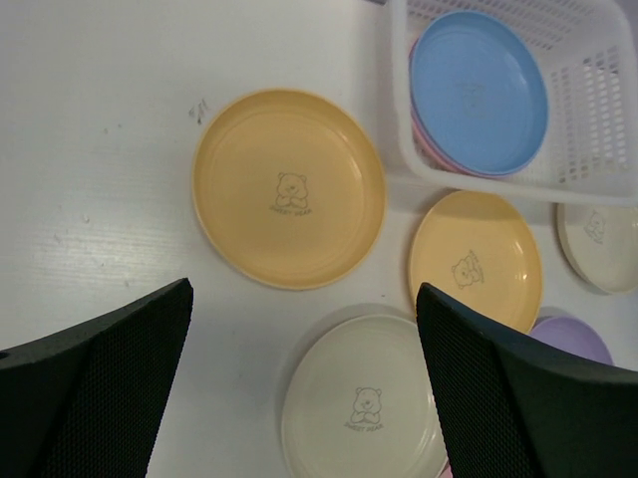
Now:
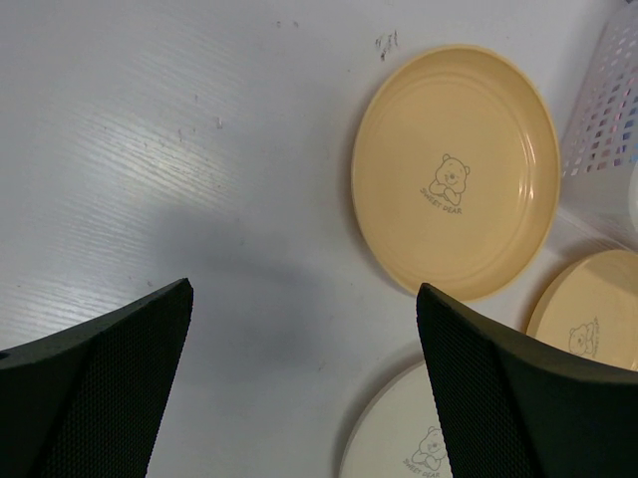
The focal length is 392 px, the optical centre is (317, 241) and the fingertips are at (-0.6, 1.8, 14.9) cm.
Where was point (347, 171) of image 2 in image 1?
[200, 216]
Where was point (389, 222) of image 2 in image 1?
[251, 241]
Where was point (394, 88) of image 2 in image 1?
[213, 141]
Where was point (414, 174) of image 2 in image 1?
[258, 198]
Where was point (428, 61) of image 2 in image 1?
[234, 111]
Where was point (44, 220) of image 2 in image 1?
out of view
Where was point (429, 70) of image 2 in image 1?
[237, 117]
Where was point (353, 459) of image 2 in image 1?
[293, 431]
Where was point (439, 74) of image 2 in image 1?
[248, 117]
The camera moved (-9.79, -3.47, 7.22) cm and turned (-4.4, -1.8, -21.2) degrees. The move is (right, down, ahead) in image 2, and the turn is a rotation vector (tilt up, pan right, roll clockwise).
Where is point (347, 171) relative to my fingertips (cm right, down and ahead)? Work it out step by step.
In image 1: (200, 216)
Lens distortion: small
Corrected for the turn = (200, 216) rotated by (4.4, 1.8, 21.2) degrees = (234, 148)
Parallax in x = 234 - 347 = -113 px
Pixels from centre = 234 - 317 = -83 px
Depth = (focal length × move right - pixels from centre × move ahead) / parallax = (392 × (-9.79) - (-83) × 7.22) / (-113) = (-3837.68 - (-599.26)) / (-113) = -3238.42 / (-113) = 28.7 cm
Right of the camera = (x - centre x) × depth / focal length = (347 - 317) × 28.7 / 392 = 2.2 cm
Down from the camera = (y - centre y) × depth / focal length = (171 - 241) × 28.7 / 392 = -5.1 cm
From the fingertips = (right, down, depth) - fingertips = (2.2, -5.1, 28.7) - (-0.6, 1.8, 14.9) = (2.8, -6.9, 13.8) cm
Between the fingers? no
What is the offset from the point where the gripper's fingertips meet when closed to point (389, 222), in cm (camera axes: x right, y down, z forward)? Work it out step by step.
In image 1: (251, 241)
Lens distortion: small
Corrected for the turn = (251, 241) rotated by (4.4, 1.8, 21.2) degrees = (273, 190)
Parallax in x = 273 - 389 = -116 px
Pixels from centre = 273 - 317 = -44 px
Depth = (focal length × move right - pixels from centre × move ahead) / parallax = (392 × (-9.79) - (-44) × 7.22) / (-116) = (-3837.68 - (-317.68)) / (-116) = -3520 / (-116) = 30.3 cm
Right of the camera = (x - centre x) × depth / focal length = (389 - 317) × 30.3 / 392 = 5.6 cm
Down from the camera = (y - centre y) × depth / focal length = (222 - 241) × 30.3 / 392 = -1.5 cm
From the fingertips = (right, down, depth) - fingertips = (5.6, -1.5, 30.3) - (-0.6, 1.8, 14.9) = (6.2, -3.3, 15.4) cm
Between the fingers? no
